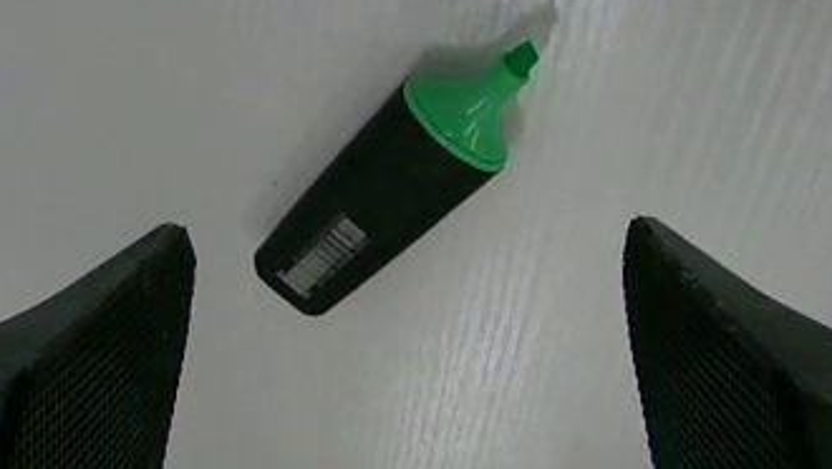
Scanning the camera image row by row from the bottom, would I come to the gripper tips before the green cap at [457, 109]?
Yes.
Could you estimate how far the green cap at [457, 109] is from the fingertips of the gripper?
The separation between the fingertips and the green cap at [457, 109] measures 55 mm.
